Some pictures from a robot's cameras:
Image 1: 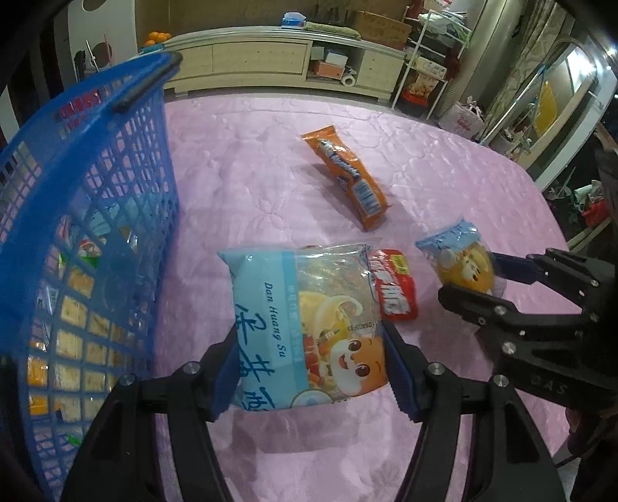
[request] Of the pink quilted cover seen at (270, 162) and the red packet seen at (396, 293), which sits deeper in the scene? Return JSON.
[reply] {"estimate": "pink quilted cover"}
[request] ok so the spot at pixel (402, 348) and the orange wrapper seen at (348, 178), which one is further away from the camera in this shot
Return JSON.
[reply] {"estimate": "orange wrapper seen at (348, 178)"}
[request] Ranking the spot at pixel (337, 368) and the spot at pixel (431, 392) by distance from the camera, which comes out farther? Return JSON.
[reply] {"estimate": "spot at pixel (337, 368)"}
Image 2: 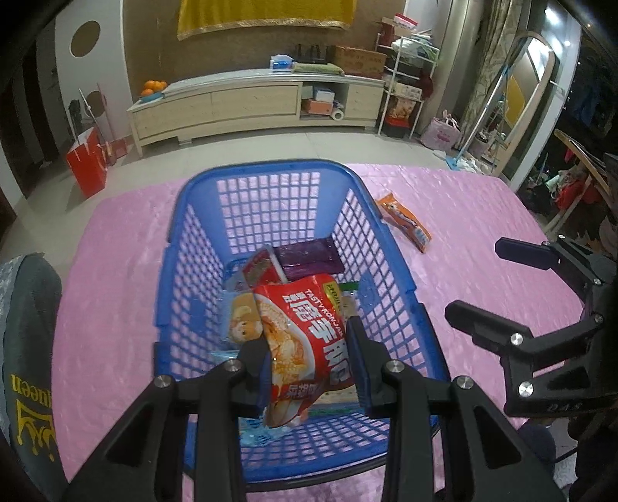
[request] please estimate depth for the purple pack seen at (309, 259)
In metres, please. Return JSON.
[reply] {"estimate_m": 0.252}
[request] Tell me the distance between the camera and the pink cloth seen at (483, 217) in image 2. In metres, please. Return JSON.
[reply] {"estimate_m": 0.423}
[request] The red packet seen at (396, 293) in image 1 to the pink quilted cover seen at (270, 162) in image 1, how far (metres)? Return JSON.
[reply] {"estimate_m": 0.166}
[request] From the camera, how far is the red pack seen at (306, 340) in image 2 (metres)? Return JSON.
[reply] {"estimate_m": 0.095}
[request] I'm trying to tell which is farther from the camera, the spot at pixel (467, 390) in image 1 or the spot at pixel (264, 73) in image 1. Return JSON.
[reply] {"estimate": "spot at pixel (264, 73) in image 1"}
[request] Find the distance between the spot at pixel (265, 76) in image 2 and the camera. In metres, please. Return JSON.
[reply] {"estimate_m": 1.054}
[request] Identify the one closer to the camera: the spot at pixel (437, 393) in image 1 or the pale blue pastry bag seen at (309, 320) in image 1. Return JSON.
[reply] {"estimate": "spot at pixel (437, 393) in image 1"}
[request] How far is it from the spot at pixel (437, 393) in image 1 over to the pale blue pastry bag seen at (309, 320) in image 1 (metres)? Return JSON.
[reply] {"estimate_m": 0.057}
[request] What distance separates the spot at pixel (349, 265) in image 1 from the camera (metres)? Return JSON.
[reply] {"estimate_m": 0.110}
